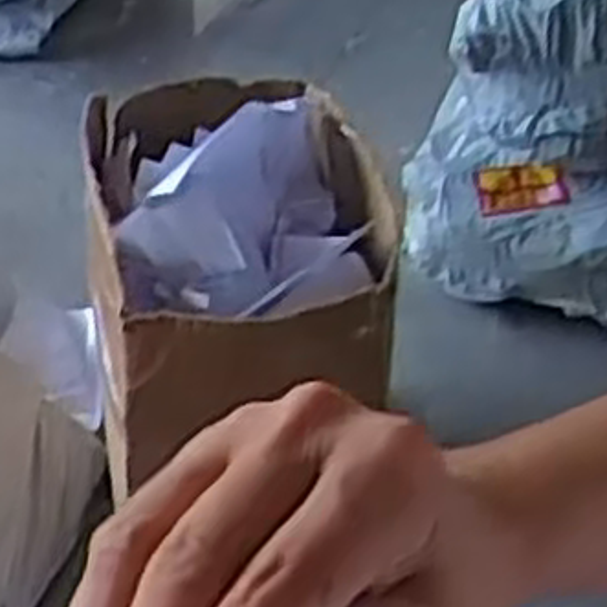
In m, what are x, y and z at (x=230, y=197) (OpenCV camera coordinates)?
(-0.057, -0.083, 1.114)

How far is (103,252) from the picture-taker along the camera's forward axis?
1.01m

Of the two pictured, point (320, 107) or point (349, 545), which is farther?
point (320, 107)

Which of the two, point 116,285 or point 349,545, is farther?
point 116,285

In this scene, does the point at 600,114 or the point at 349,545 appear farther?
the point at 600,114

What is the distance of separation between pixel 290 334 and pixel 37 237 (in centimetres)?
67.0

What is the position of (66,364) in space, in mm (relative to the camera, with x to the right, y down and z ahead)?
(-224, 57, 1343)

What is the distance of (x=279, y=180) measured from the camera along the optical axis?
1173 mm

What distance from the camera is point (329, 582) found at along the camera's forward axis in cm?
27.4

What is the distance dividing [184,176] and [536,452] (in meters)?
0.73

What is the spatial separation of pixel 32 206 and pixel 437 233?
0.48 metres

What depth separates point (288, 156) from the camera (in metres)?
1.18

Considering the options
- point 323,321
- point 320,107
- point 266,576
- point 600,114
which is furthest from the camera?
point 600,114

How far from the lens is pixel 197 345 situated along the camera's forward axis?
3.114 feet

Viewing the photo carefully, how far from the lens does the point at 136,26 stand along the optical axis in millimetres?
2045

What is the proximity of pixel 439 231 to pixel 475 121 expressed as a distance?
4.56 inches

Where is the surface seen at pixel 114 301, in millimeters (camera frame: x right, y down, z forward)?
(-134, -1, 1009)

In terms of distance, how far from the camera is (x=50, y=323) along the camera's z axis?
4.504ft

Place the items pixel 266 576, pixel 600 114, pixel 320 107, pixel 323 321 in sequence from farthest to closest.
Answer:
pixel 600 114
pixel 320 107
pixel 323 321
pixel 266 576

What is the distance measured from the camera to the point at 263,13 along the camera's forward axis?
2.22 m

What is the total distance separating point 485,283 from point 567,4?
0.29m

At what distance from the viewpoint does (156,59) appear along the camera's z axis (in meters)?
2.07

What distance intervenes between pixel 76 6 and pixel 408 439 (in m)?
1.77
